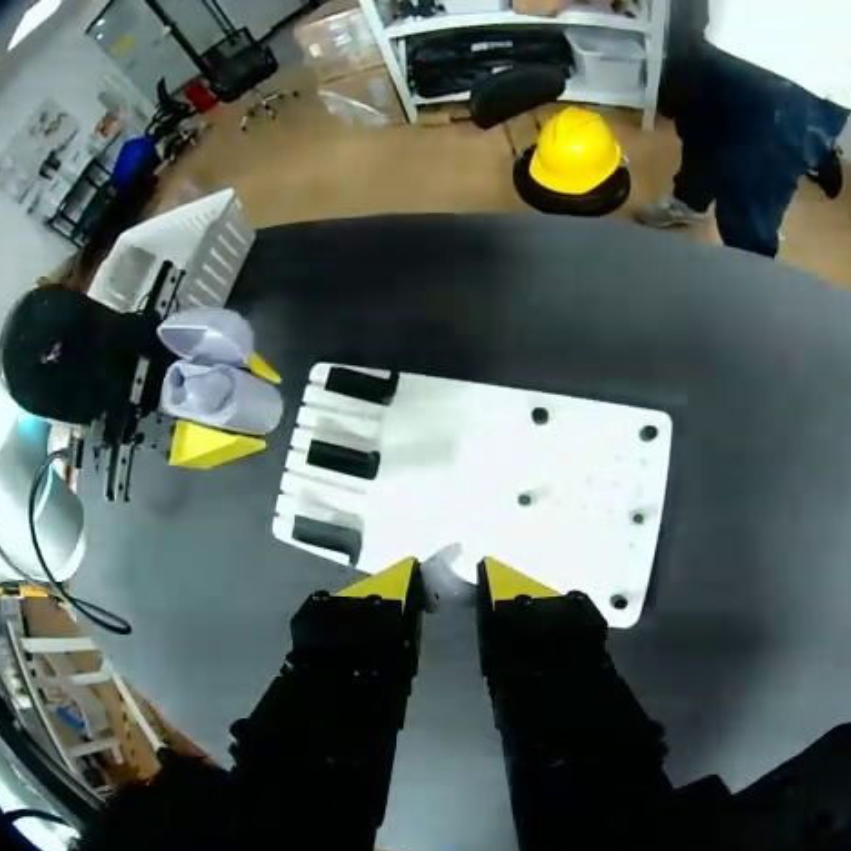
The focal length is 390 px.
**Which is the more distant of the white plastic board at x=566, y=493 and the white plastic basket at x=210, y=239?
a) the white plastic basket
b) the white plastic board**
a

